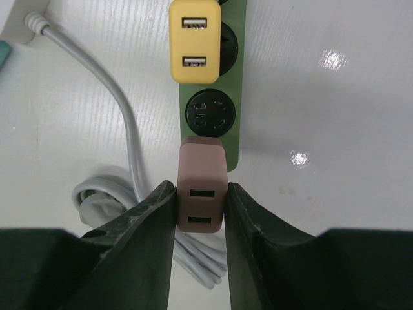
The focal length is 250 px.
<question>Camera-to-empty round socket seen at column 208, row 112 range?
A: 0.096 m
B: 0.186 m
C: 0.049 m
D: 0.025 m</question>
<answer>B</answer>
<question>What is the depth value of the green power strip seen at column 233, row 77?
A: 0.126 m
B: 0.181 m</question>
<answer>B</answer>
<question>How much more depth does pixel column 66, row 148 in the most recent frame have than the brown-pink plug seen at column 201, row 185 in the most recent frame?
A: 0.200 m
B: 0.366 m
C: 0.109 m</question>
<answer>C</answer>
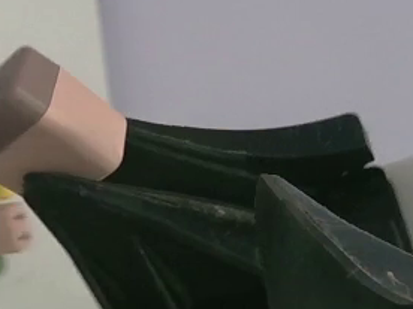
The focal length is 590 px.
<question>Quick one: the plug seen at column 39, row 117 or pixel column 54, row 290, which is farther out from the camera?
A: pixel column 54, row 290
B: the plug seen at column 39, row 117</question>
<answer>A</answer>
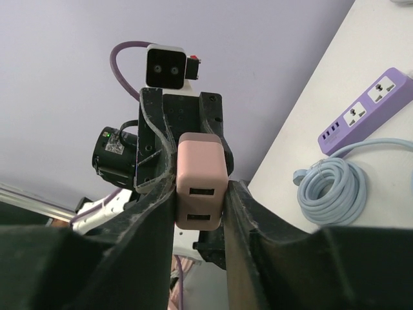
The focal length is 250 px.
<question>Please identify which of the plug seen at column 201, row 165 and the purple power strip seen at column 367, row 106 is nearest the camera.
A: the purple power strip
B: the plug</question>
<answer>B</answer>
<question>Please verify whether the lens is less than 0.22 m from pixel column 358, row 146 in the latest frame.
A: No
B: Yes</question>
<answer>A</answer>
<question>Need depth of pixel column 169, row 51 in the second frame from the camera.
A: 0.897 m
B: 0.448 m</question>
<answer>A</answer>
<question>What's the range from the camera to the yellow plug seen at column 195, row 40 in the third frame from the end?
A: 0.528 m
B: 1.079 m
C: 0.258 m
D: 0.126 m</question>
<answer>D</answer>
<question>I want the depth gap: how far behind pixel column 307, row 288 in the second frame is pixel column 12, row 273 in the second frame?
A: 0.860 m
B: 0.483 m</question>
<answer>B</answer>
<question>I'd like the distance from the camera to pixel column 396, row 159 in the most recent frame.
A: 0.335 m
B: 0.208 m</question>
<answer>A</answer>
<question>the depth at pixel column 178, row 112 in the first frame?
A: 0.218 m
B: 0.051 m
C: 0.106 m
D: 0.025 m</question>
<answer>A</answer>
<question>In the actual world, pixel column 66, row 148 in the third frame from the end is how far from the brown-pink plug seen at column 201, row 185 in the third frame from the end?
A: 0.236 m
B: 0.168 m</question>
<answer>B</answer>
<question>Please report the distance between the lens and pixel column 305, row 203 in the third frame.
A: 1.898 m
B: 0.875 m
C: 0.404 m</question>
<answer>C</answer>
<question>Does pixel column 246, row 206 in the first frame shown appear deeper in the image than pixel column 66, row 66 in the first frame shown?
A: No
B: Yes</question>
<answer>A</answer>
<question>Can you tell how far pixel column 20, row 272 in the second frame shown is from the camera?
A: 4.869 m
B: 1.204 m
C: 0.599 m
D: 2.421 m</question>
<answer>C</answer>
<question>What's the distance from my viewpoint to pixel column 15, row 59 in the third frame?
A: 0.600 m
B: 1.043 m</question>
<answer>A</answer>
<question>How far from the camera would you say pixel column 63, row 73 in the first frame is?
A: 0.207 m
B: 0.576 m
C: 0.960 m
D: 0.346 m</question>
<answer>A</answer>
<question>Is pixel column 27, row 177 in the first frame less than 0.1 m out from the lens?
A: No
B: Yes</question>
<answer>A</answer>
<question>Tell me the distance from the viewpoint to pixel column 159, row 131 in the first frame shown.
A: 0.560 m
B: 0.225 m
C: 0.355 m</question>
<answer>B</answer>
